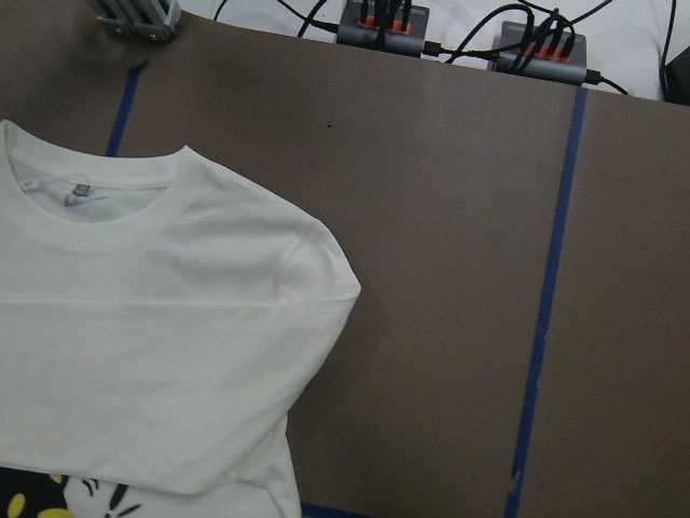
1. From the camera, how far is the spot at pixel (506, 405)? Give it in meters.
approx. 0.409 m
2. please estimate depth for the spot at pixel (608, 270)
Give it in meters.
approx. 0.424 m
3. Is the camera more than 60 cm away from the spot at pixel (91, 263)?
no
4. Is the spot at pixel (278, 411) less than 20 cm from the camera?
no
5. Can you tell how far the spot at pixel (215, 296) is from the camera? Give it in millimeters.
approx. 425 mm
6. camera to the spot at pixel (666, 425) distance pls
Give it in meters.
approx. 0.405 m
